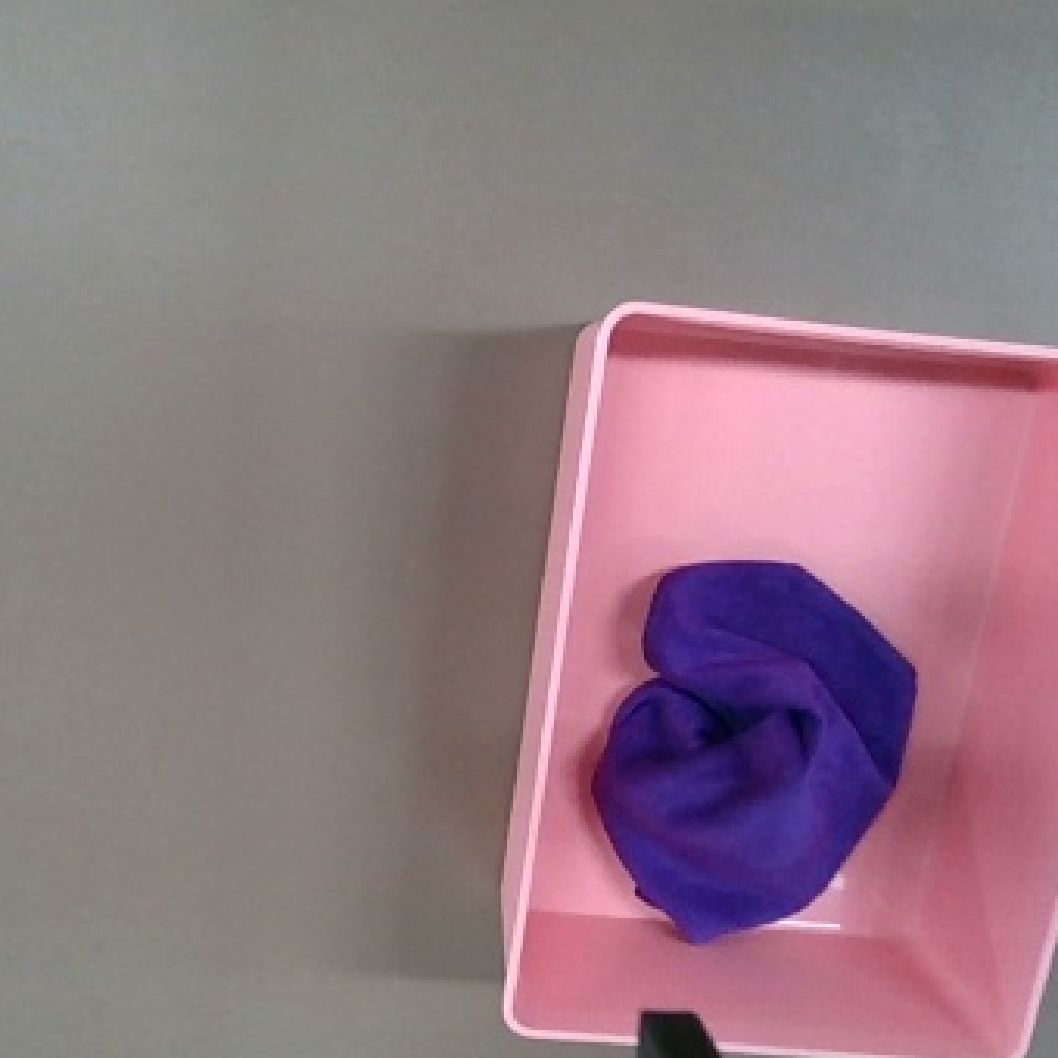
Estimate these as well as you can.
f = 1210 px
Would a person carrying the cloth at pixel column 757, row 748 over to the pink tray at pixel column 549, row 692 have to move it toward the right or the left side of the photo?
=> left
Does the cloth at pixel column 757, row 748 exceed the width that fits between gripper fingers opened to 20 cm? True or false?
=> false
